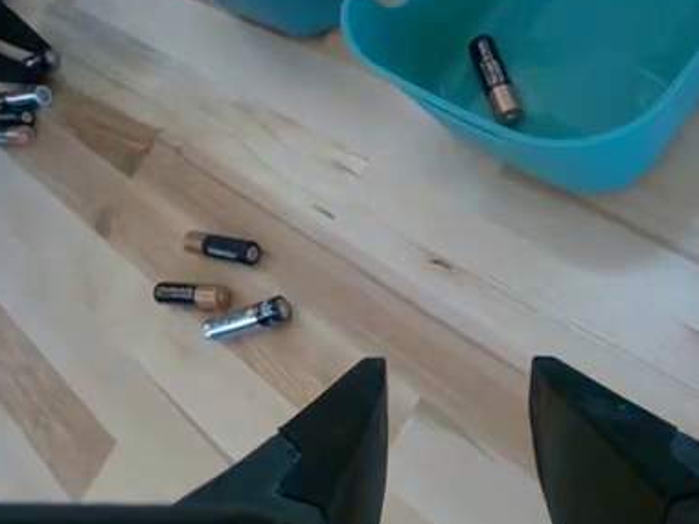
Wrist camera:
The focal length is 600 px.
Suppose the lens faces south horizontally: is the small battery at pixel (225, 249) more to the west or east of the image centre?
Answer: east
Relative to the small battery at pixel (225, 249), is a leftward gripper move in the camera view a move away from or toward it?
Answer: toward
